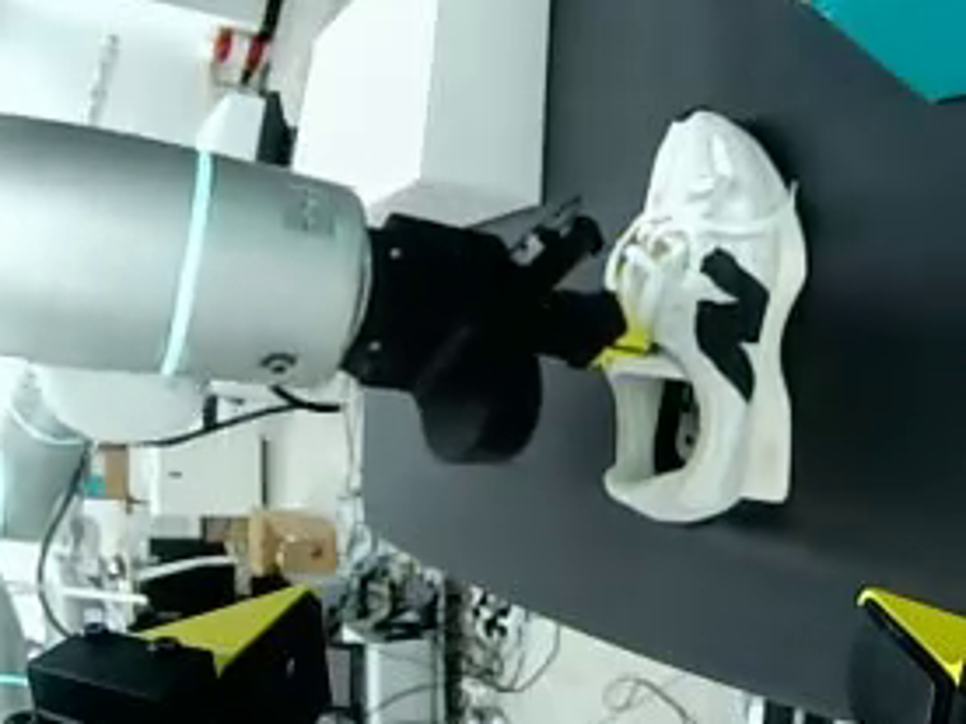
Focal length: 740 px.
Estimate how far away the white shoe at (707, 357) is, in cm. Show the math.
True size: about 27.5 cm
Edge pixels: (707, 113), (707, 515)
Size in pixels = 515 - 113 = 402 px
Distance = focal length * true size / size in pixels = 740 * 27.5 / 402 = 50.6 cm
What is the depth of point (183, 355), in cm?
26.2
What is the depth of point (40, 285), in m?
0.215
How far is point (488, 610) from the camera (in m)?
1.984
